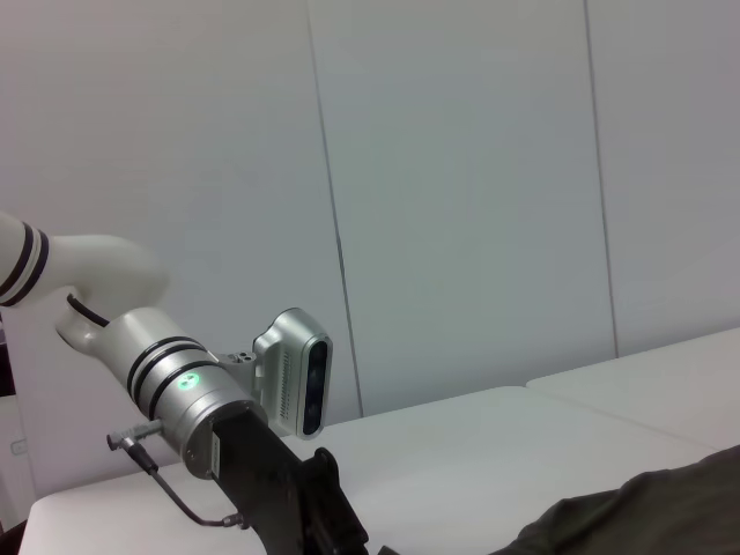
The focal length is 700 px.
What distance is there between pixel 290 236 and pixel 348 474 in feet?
1.120

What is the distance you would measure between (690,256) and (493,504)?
67.9 cm

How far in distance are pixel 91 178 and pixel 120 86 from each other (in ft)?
0.371

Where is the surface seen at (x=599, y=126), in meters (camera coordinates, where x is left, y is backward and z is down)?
(-0.323, -1.024, -0.223)

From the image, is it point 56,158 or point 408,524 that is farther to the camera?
point 56,158

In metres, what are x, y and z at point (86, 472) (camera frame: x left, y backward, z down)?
(0.331, -0.806, 0.219)

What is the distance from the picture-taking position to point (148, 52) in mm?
831

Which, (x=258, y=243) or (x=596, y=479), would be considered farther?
(x=258, y=243)

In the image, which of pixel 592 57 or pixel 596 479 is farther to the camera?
pixel 592 57

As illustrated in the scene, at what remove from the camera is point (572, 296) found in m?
1.035

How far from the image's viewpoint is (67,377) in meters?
0.799

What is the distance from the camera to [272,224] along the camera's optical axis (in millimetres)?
899

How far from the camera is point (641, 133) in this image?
104.4 cm

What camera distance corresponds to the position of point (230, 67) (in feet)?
2.829

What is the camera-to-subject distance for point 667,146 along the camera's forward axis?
1058 millimetres

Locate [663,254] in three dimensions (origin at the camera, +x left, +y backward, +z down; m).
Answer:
(-0.435, -1.073, -0.038)

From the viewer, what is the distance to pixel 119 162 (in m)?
0.833

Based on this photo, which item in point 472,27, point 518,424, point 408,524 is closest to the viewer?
point 408,524

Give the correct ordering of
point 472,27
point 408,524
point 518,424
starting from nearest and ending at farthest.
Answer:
point 408,524
point 518,424
point 472,27

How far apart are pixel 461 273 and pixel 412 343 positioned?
121mm

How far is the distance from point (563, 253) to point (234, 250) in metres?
0.474

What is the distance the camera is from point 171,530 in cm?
61.3

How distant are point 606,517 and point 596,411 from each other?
29.1 cm
